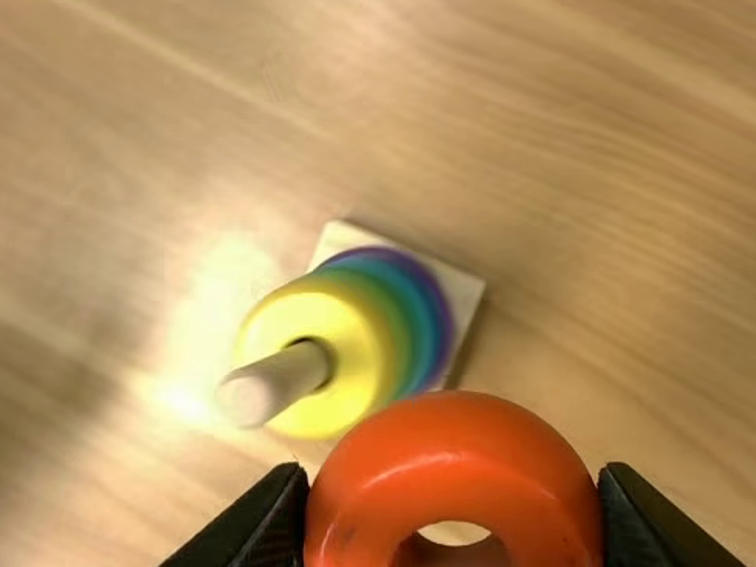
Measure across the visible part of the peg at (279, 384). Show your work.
Physical span ≈ 1.3 cm
Opposite edges: (262, 358), (292, 405)
Span in the image = √((292 - 262)² + (405 - 358)²) = 56 px
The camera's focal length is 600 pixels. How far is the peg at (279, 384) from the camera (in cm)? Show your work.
Depth = focal length · physical span / span in the image = 600 · 1.3 / 56 = 13.9 cm
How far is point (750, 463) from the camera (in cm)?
31.3
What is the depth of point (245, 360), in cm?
18.3
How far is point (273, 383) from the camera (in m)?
0.136
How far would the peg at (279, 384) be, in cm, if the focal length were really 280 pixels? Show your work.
Depth = focal length · physical span / span in the image = 280 · 1.3 / 56 = 6.5 cm
